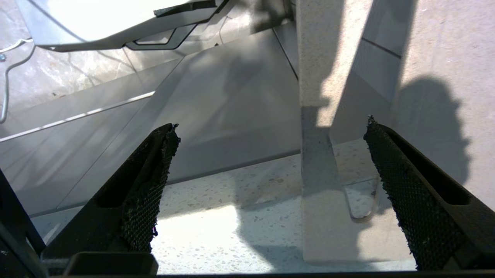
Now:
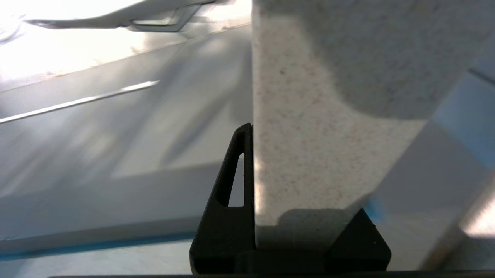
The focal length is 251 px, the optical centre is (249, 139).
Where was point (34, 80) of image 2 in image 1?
[40, 101]
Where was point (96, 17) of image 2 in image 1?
[102, 39]
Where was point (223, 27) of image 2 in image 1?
[216, 44]
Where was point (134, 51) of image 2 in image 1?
[134, 70]
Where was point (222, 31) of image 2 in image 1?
[214, 47]
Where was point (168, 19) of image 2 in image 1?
[167, 39]
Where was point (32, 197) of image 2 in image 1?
[63, 183]
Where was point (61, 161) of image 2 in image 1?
[83, 157]
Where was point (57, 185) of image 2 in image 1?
[84, 173]
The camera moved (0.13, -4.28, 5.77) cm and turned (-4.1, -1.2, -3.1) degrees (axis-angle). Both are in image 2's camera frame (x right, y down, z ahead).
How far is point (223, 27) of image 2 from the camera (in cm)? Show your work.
Same point in image 1: (216, 44)
Lens distortion: small
With the camera's turn undone = (216, 44) rotated by (4.1, 1.2, 3.1) degrees = (226, 22)
Parallax in y = 22 - 27 = -5 px, too small to triangulate
Depth: about 76.1 cm
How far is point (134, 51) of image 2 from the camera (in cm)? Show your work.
Same point in image 1: (134, 70)
Lens distortion: small
With the camera's turn undone = (134, 70) rotated by (4.1, 1.2, 3.1) degrees = (142, 45)
Parallax in x = 142 - 134 = 8 px, too small to triangulate
Depth: about 83.6 cm
